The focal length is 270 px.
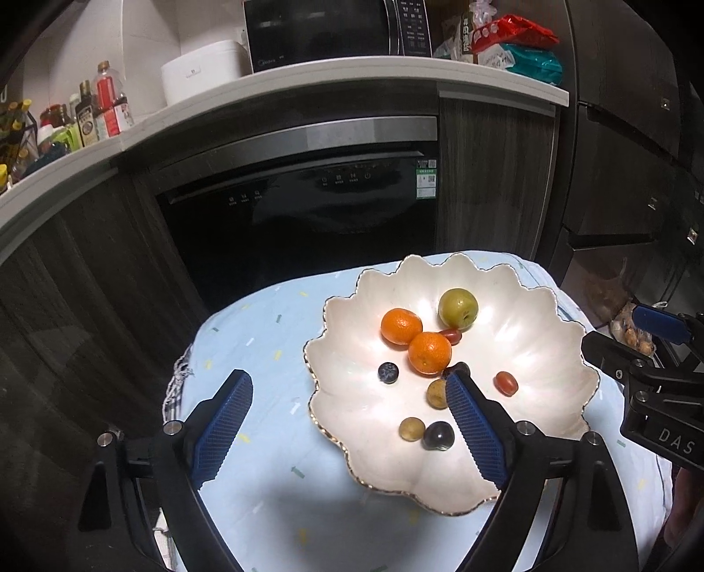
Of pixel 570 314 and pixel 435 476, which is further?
pixel 570 314

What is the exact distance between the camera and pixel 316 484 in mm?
201

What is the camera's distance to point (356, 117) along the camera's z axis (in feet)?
1.315

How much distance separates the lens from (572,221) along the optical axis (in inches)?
18.74

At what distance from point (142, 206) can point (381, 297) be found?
1.772ft

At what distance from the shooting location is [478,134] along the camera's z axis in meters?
0.426

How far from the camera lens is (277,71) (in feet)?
1.002

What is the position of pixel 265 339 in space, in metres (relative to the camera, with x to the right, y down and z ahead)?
(-0.109, 0.052, 0.341)

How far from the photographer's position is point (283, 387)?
0.929ft

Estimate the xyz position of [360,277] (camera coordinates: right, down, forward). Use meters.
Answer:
(0.013, -0.025, 0.307)

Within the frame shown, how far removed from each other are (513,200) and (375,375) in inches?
21.36

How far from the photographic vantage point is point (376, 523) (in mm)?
168

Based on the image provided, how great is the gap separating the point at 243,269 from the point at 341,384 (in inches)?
17.35

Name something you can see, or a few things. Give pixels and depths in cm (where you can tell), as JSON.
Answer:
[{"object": "green fruit", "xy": [457, 308], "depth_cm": 28.4}, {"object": "black built-in appliance", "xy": [307, 219], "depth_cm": 53.0}, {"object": "microwave", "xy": [325, 31]}, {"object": "blueberry", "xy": [387, 372], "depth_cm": 26.6}, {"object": "white scalloped bowl", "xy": [549, 396], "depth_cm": 20.4}]

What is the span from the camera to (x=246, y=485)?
0.650 feet

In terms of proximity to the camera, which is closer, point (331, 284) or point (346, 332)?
point (346, 332)

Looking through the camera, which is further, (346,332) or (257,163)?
(257,163)

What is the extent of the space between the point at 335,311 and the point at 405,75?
40.3 cm
